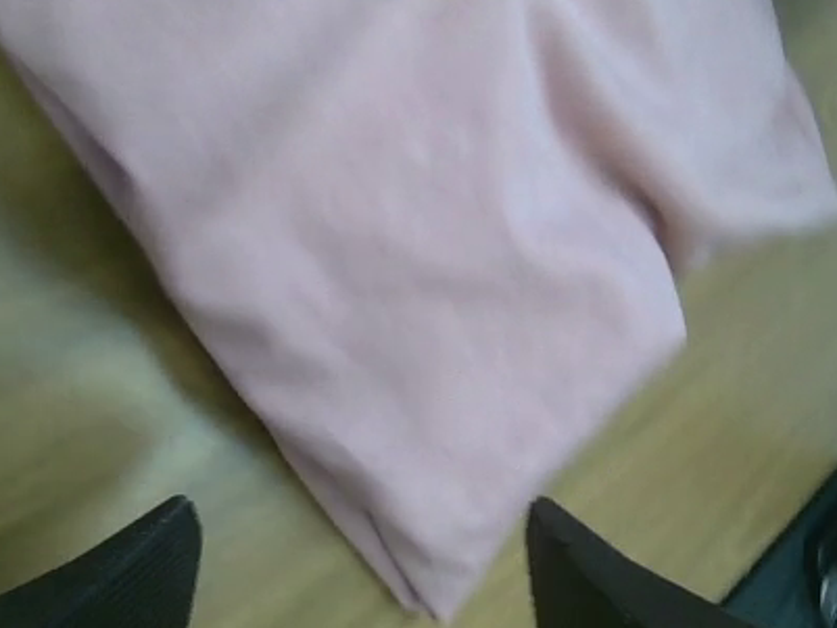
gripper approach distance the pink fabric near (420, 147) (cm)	8.3
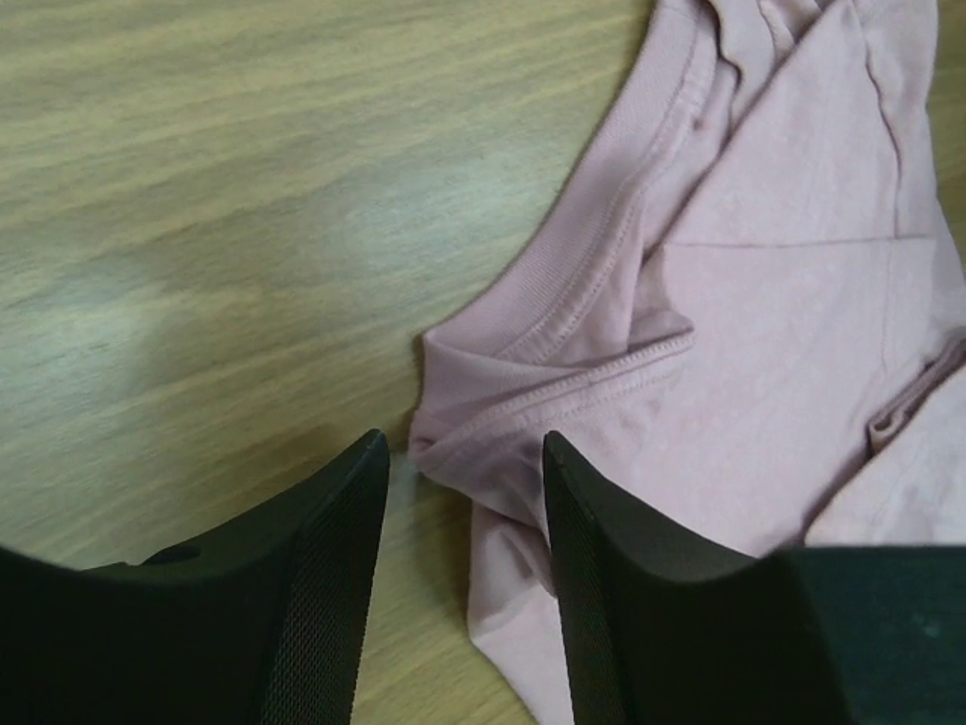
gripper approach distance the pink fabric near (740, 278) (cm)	8.6
